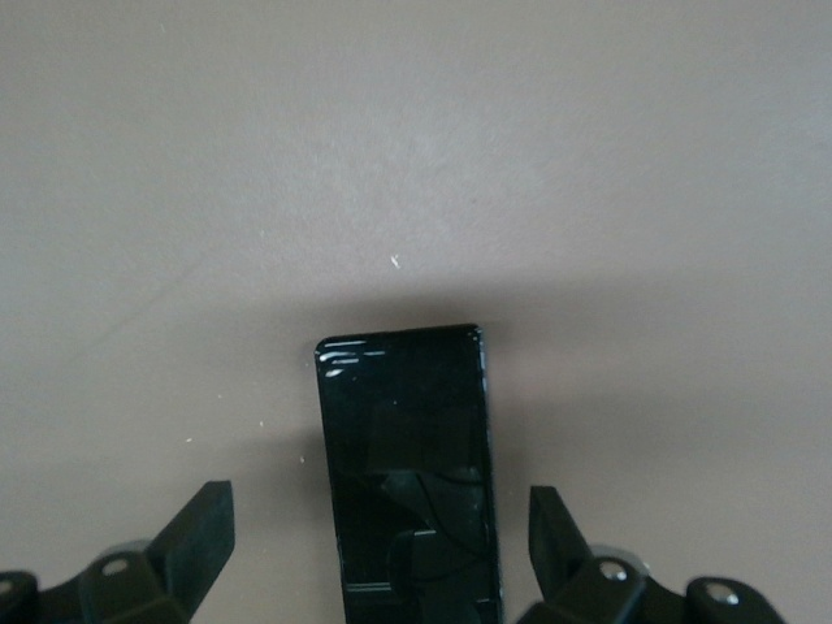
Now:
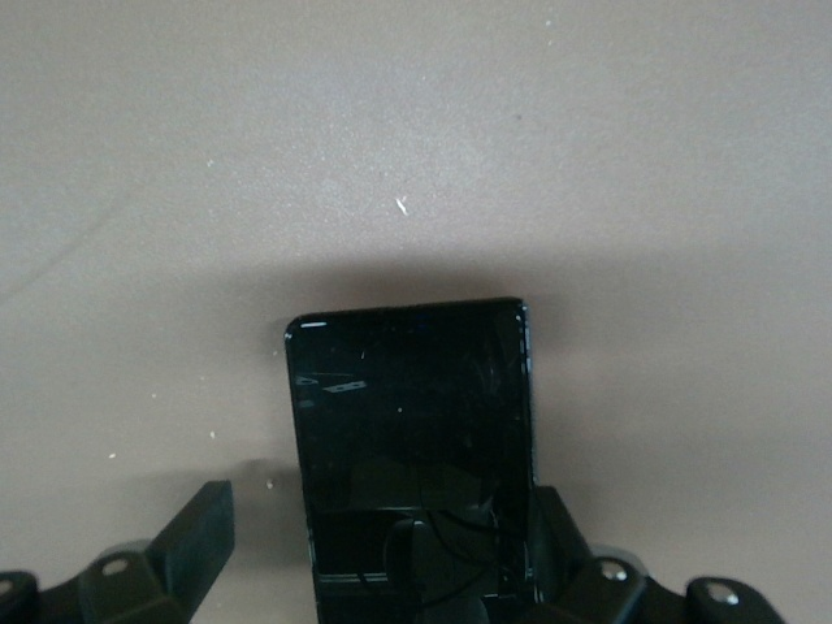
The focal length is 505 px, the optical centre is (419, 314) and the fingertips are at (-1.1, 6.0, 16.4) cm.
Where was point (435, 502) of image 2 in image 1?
[432, 465]
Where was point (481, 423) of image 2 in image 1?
[452, 414]
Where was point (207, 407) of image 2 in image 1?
[257, 404]
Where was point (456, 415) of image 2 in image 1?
[434, 407]
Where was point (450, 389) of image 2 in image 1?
[429, 388]
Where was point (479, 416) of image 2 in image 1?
[450, 409]
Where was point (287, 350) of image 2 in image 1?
[316, 362]
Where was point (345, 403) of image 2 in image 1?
[357, 398]
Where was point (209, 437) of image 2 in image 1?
[259, 425]
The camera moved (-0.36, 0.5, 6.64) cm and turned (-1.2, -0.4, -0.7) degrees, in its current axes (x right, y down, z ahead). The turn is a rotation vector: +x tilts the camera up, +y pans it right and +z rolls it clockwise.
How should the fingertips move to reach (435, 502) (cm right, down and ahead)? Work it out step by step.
In image 1: (432, 465)
Lens distortion: small
Without the rotation = (432, 465) rotated by (1.2, 0.4, 0.7) degrees = (434, 454)
Disparity in y = 454 - 502 = -48 px
Pixels from centre = 454 - 314 = 140 px
Depth = (focal length * move down - pixels from centre * move ahead) / disparity = (505 * 0.5 - 140 * 6.64) / (-48) = (252.5 - 929.6) / (-48) = -677.1 / (-48) = 14.1 cm
Right of the camera = (x - centre x) * depth / focal length = (435 - 419) * 14.1 / 505 = 0.4 cm
Down from the camera = (y - centre y) * depth / focal length = (502 - 314) * 14.1 / 505 = 5.2 cm
From the fingertips = (right, down, depth) - fingertips = (0.4, 5.2, 14.1) - (-1.1, 6.0, 16.4) = (1.5, -0.8, -2.3) cm
Between the fingers? yes
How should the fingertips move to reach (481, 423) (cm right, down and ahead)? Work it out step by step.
In image 1: (452, 414)
Lens distortion: small
Without the rotation = (452, 414) rotated by (1.2, 0.4, 0.7) degrees = (454, 404)
Disparity in x = 454 - 481 = -27 px
Pixels from centre = 454 - 419 = 35 px
Depth = (focal length * move right - pixels from centre * move ahead) / disparity = (505 * (-0.36) - 35 * 6.64) / (-27) = (-181.8 - 232.4) / (-27) = -414.2 / (-27) = 15.3 cm
Right of the camera = (x - centre x) * depth / focal length = (481 - 419) * 15.3 / 505 = 1.9 cm
Down from the camera = (y - centre y) * depth / focal length = (423 - 314) * 15.3 / 505 = 3.3 cm
From the fingertips = (right, down, depth) - fingertips = (1.9, 3.3, 15.3) - (-1.1, 6.0, 16.4) = (3.0, -2.7, -1.1) cm
Between the fingers? no
